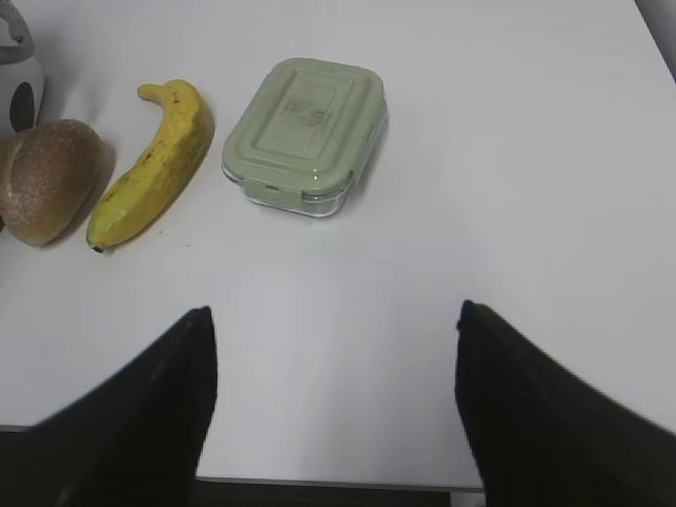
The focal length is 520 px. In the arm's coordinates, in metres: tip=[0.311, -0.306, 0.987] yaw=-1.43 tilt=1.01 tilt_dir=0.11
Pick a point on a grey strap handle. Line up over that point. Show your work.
Grey strap handle: at (11, 53)
Spot straight below the gripper: (312, 486)
Error right in the picture ≈ -0.247 m
Error up in the picture ≈ 0.314 m
Picture right, in the arm's axes = (cos(yaw), sin(yaw)) = (cos(-1.43), sin(-1.43)) = (0.140, -0.990)
Picture up, in the arm's axes = (-sin(yaw), cos(yaw)) = (0.990, 0.140)
Move = error right × picture right + error up × picture up = -0.247 × (0.140, -0.990) + 0.314 × (0.990, 0.140) = (0.276, 0.288) m
Goal = tip + move = (0.311, -0.306) + (0.276, 0.288) = (0.587, -0.018) m
Distance to move = √(0.276² + 0.288²) = 0.399 m
Lined up before moving (within 0.02 m)? 0.399 ≥ 0.02, so no
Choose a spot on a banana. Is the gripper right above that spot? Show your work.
Banana: at (144, 192)
Spot straight below the gripper: (312, 486)
Error right in the picture ≈ -0.135 m
Error up in the picture ≈ 0.210 m
Picture right, in the arm's axes = (cos(yaw), sin(yaw)) = (cos(-1.43), sin(-1.43)) = (0.140, -0.990)
Picture up, in the arm's axes = (-sin(yaw), cos(yaw)) = (0.990, 0.140)
Move = error right × picture right + error up × picture up = -0.135 × (0.140, -0.990) + 0.210 × (0.990, 0.140) = (0.189, 0.163) m
Goal = tip + move = (0.311, -0.306) + (0.189, 0.163) = (0.500, -0.143) m
Distance to move = √(0.189² + 0.163²) = 0.250 m
Lined up (within 0.02 m)? 0.250 ≥ 0.02, so no
